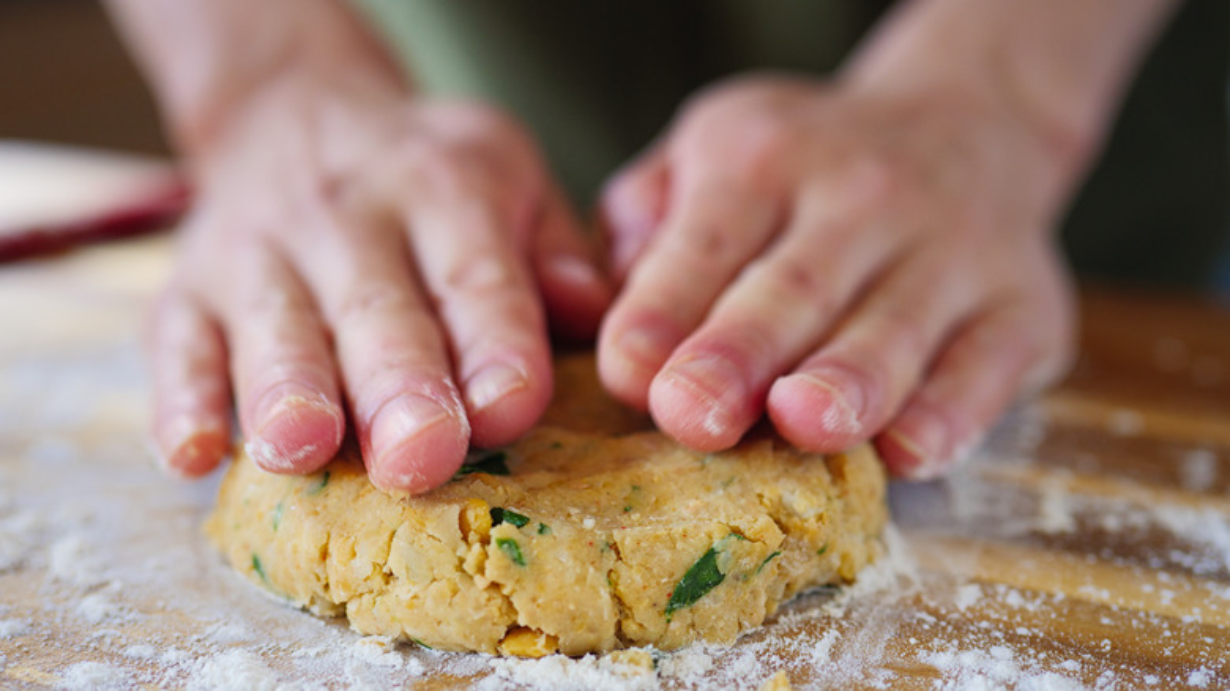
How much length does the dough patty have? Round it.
I make the dough patty about 4 inches.
